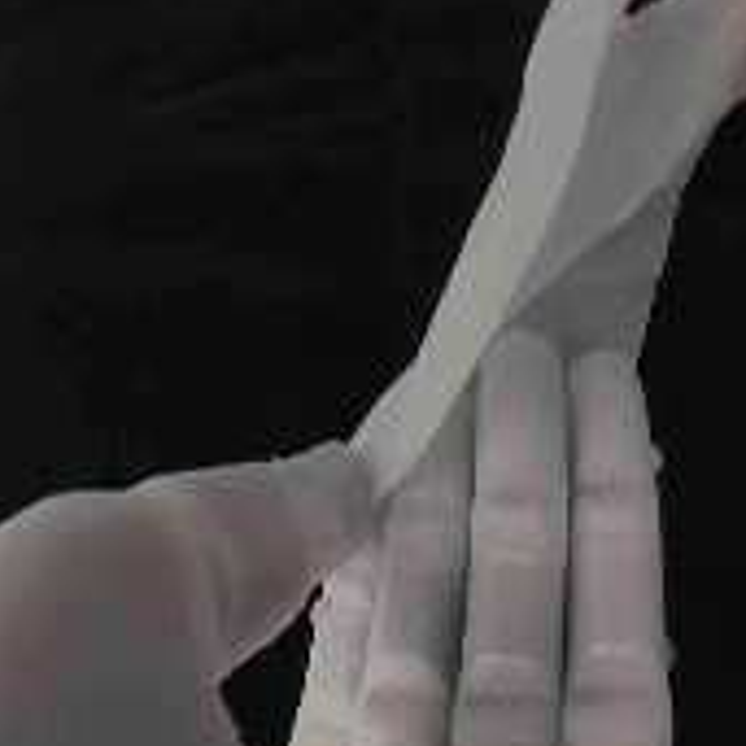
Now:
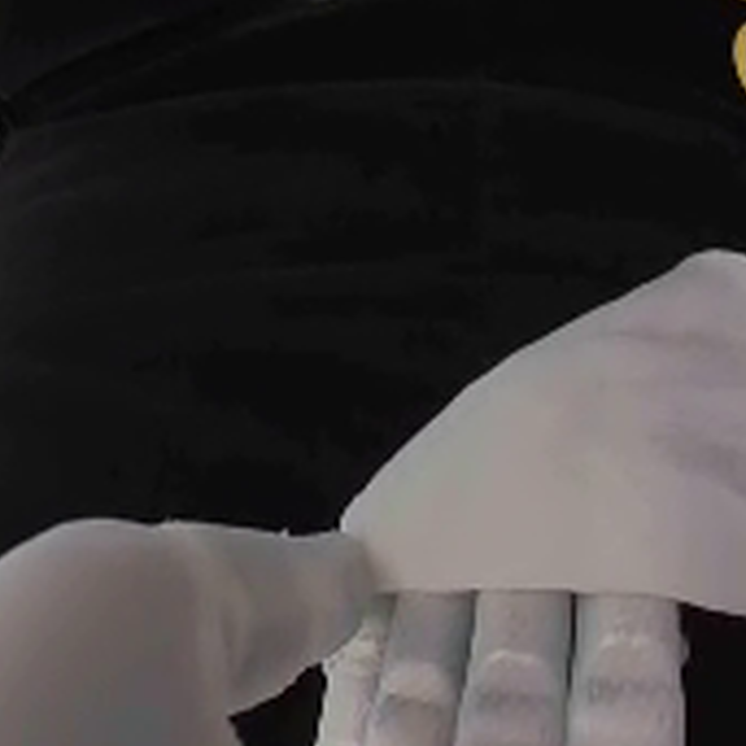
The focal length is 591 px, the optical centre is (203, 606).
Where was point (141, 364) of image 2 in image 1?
[59, 224]
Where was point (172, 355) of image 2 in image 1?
[88, 207]
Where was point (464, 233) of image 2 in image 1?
[368, 17]
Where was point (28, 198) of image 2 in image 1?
out of view
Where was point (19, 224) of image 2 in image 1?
out of view
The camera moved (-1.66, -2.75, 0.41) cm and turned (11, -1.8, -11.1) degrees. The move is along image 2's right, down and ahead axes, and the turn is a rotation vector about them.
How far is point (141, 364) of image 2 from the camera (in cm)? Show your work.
In image 1: (59, 224)
Lens distortion: too large to triangulate
Estimated depth ≈ 86.5 cm
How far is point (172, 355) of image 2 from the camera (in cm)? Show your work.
In image 1: (88, 207)
Lens distortion: too large to triangulate
Estimated depth ≈ 84.3 cm
